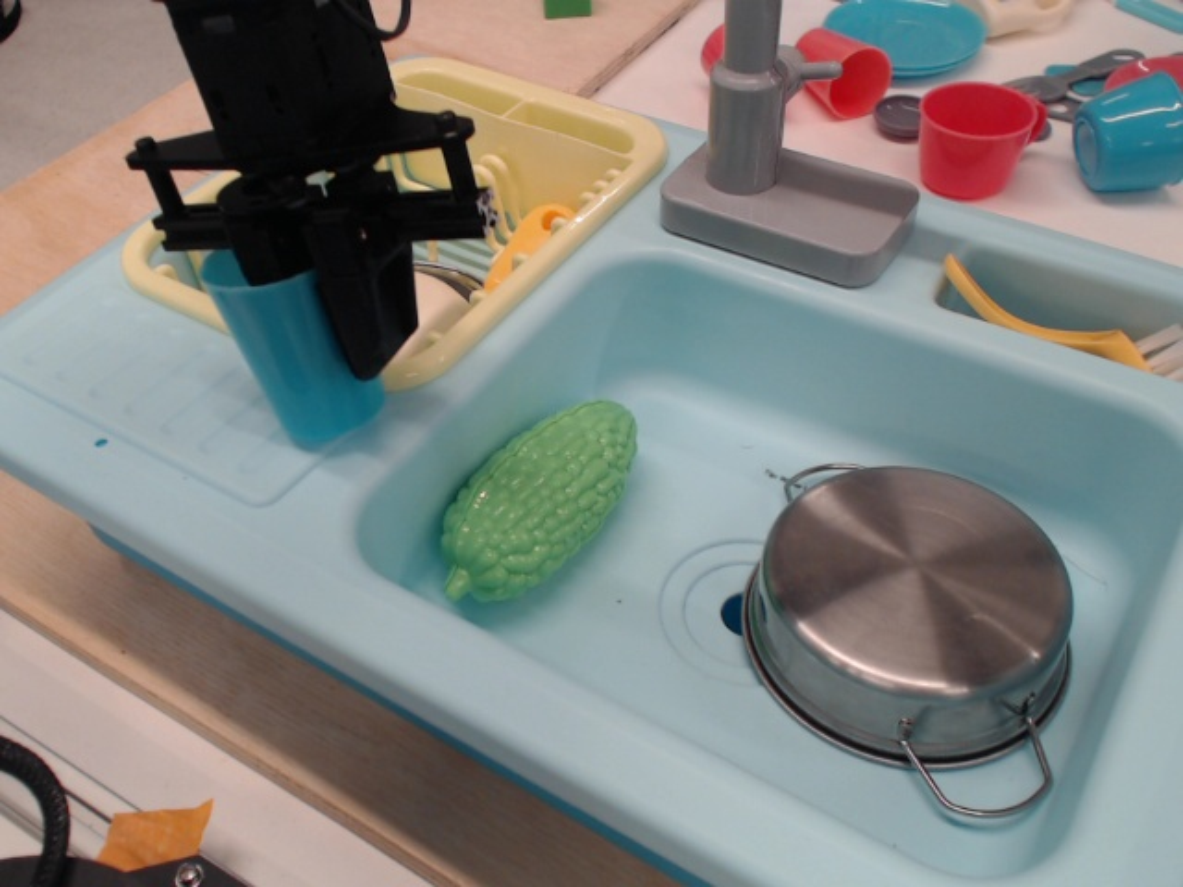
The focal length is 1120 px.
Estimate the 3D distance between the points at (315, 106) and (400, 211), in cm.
3.2
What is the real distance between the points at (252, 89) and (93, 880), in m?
0.190
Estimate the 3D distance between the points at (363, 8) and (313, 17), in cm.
2.4
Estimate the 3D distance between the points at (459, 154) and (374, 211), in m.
0.029
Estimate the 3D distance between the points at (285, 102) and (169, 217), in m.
0.064
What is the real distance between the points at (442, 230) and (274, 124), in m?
0.047
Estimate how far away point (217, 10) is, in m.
0.259
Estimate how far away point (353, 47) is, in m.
0.289
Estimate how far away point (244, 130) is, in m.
0.277
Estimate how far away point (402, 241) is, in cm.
29.1
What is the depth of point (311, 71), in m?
0.272
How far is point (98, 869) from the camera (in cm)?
26.3
